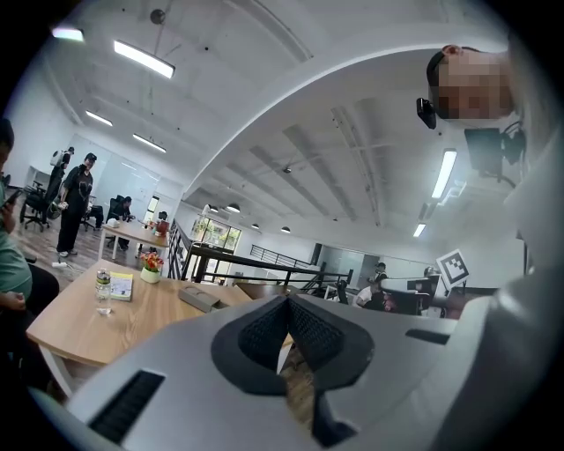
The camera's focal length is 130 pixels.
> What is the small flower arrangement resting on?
The wooden table
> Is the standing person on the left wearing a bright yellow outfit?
No, the standing person on the left is wearing dark clothes.
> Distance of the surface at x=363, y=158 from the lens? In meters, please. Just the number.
2.24
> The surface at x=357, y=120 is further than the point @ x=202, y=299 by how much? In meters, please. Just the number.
0.95
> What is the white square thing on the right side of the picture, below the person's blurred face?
It is a white panel with a black-and-white marker pattern on it.
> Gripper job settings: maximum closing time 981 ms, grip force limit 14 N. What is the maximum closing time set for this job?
The maximum closing time is 981 ms.
